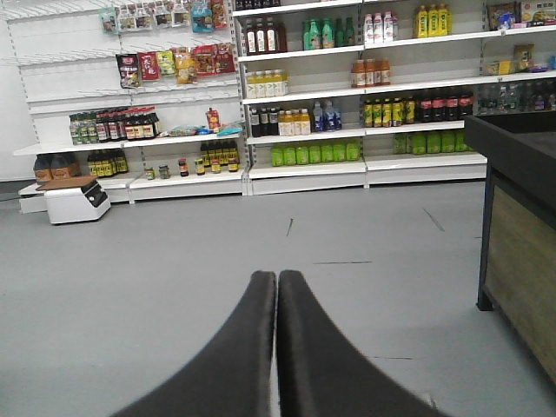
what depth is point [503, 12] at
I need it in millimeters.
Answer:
2948 mm, roughly.
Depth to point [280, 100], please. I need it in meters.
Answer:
3.100 m or so.
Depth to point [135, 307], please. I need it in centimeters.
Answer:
I'd estimate 189.5 cm.
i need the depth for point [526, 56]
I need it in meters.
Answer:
Its depth is about 3.035 m.
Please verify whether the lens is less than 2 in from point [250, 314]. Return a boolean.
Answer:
False
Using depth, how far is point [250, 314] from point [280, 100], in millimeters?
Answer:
roughly 3092 mm
